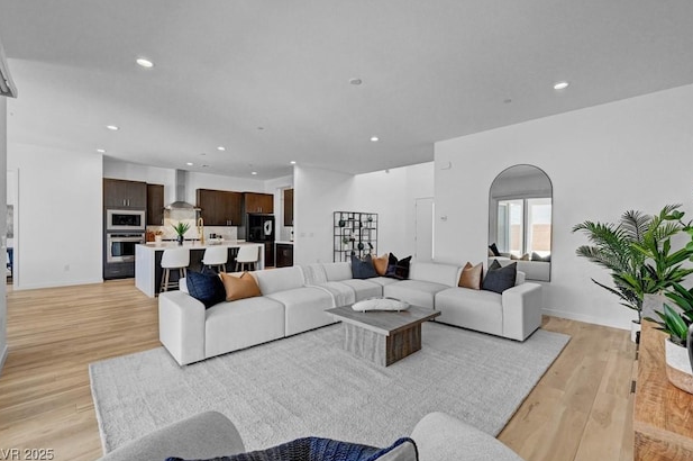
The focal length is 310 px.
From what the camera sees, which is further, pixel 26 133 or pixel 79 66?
pixel 26 133

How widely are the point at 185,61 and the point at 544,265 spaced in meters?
4.89

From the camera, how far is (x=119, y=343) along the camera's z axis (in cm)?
326

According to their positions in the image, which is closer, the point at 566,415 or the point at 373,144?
the point at 566,415

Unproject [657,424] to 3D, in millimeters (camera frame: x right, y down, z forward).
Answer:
(834, 519, 828)

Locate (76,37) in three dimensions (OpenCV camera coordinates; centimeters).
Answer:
(-212, -152, 245)

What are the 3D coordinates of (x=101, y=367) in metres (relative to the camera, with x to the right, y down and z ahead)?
(-2.11, 1.18, 2.71)

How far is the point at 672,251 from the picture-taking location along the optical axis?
138 inches

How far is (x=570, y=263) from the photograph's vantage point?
408 centimetres

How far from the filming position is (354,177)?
8732 millimetres

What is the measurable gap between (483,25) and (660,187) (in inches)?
118

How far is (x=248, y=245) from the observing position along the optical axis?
625cm

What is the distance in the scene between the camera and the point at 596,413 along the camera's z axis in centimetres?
208

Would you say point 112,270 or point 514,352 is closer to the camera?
point 514,352

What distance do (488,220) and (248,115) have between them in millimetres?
3838

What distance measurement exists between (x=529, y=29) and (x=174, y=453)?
3.18 m

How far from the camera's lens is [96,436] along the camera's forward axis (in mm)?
1872

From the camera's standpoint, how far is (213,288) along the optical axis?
319 cm

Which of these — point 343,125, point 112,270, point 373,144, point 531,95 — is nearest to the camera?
point 531,95

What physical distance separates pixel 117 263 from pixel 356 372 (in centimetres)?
670

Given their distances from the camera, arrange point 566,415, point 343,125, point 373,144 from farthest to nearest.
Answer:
point 373,144
point 343,125
point 566,415

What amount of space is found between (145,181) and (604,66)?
893 centimetres

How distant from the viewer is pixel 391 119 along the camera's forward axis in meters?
4.31
